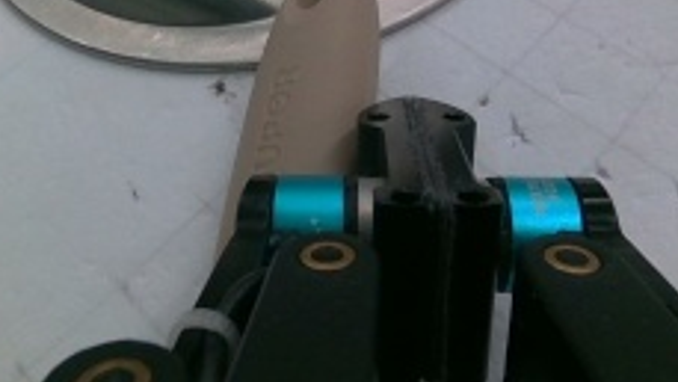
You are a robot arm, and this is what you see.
whats closer to the camera the spot at pixel <575, 140> or the tan handle at <312, 72>
Answer in a sentence.

The closer one is the tan handle at <312, 72>.

Estimate how far the spot at pixel <324, 152> lies from the spot at pixel <96, 324> in the physical scene. Tell me briefly.

About 5.2 cm, straight-line.

What distance is the spot at pixel <537, 279> from the camera at? Answer in a sentence.

It's 6.4 cm away.

